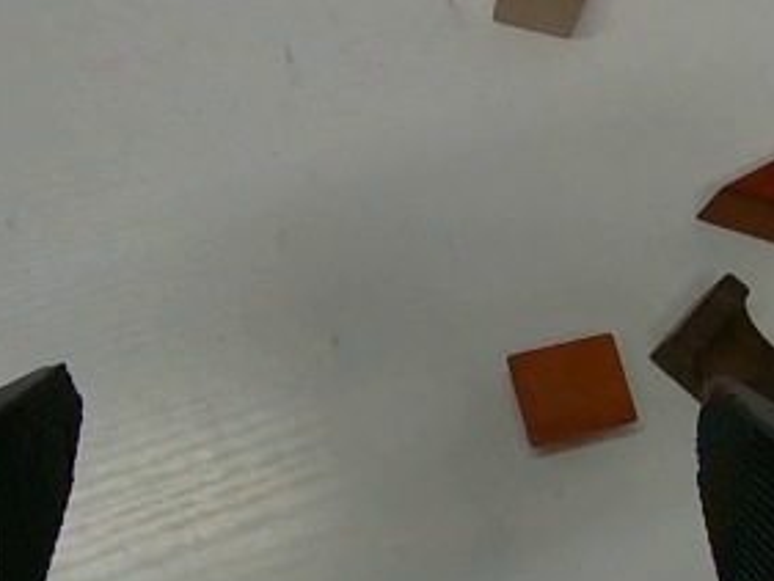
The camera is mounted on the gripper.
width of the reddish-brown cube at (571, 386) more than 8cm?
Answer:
No.
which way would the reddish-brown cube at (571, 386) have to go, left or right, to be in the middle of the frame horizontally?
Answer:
left
